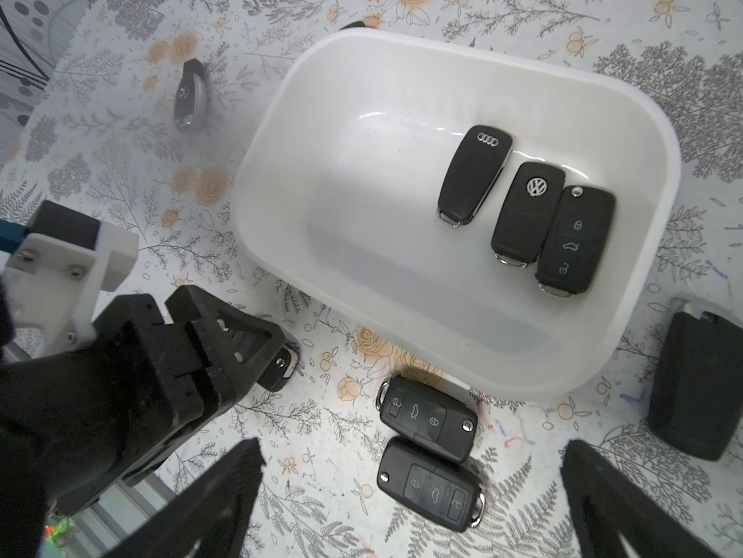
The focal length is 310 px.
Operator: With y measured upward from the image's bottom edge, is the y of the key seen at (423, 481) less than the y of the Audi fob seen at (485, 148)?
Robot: yes
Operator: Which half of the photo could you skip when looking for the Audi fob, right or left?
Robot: left
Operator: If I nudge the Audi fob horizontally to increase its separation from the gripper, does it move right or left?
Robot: right
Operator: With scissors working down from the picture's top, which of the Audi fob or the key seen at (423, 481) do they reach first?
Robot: the Audi fob
